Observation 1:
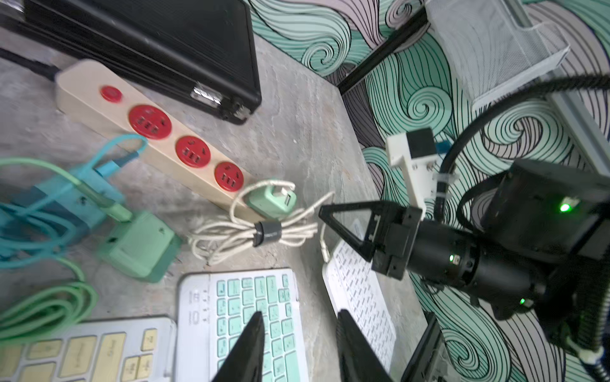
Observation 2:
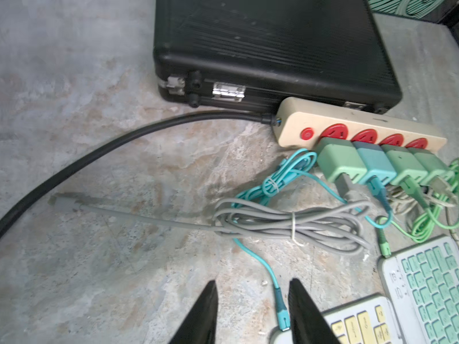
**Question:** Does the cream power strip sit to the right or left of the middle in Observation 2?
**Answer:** right

